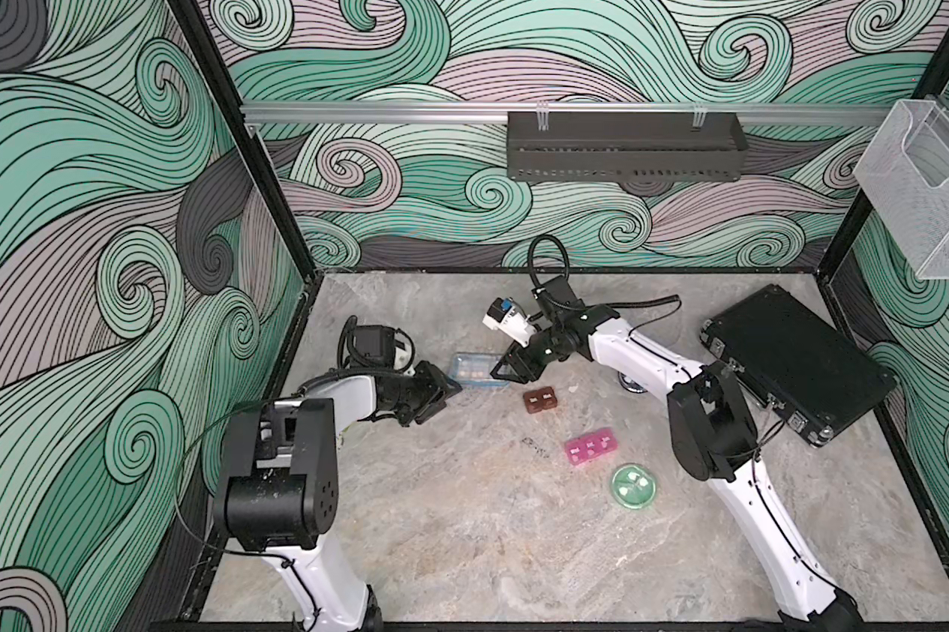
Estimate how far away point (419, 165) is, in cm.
107.2
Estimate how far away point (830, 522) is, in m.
0.884
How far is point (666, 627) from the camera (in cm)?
77.9
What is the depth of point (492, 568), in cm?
82.9
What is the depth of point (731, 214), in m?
1.173
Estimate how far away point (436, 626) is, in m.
0.772
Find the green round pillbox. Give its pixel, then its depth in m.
(633, 486), 0.898 m
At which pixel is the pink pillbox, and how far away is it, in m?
(580, 449), 0.940 m
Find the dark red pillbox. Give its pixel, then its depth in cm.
(539, 399), 99.3 cm
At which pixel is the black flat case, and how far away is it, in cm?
(815, 379), 99.7 cm
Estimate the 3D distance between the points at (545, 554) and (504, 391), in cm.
30.4
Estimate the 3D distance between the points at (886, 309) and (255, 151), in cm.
125.1
